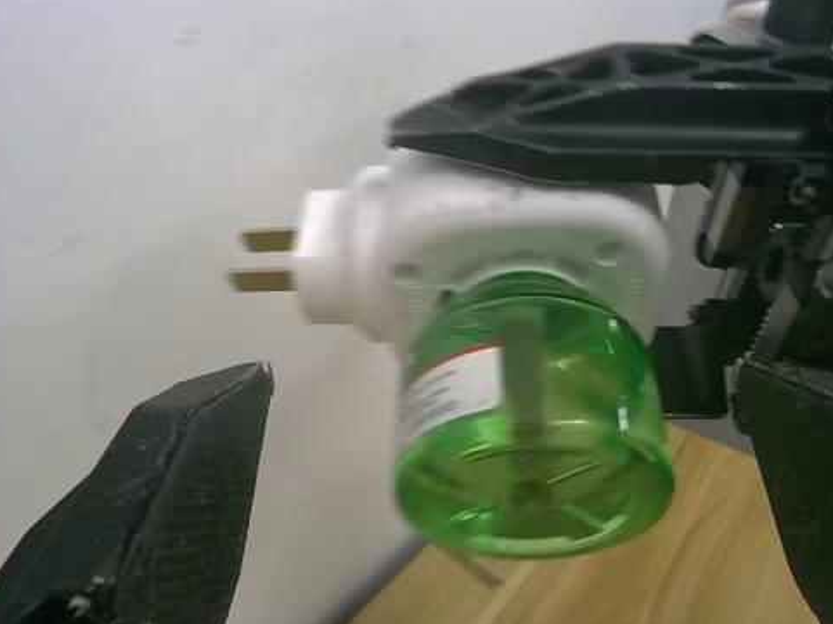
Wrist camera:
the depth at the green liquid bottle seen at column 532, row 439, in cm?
Approximately 8.8 cm.
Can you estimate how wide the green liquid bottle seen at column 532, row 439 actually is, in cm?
Approximately 3.6 cm.
